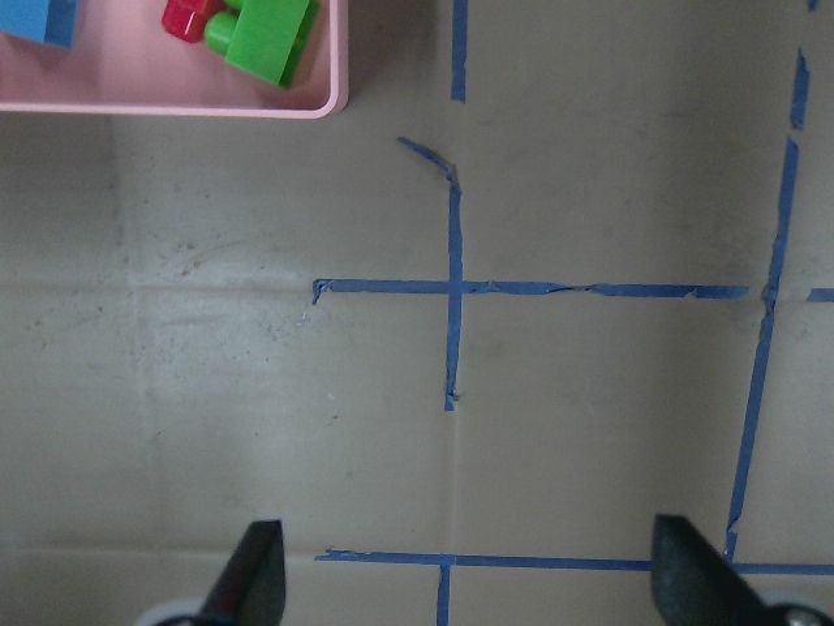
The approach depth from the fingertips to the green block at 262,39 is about 0.251 m.
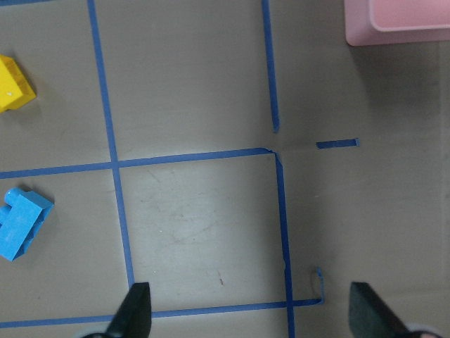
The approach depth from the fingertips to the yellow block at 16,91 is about 0.290 m.
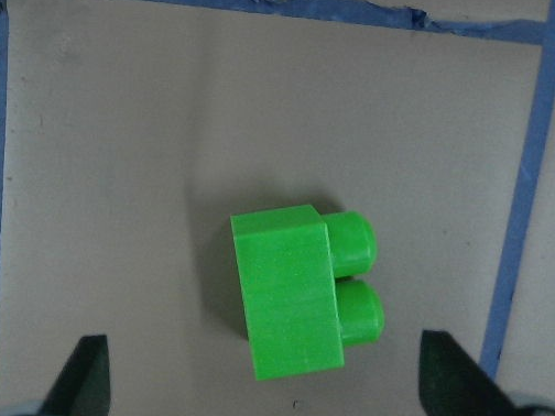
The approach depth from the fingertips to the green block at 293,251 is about 0.043 m.
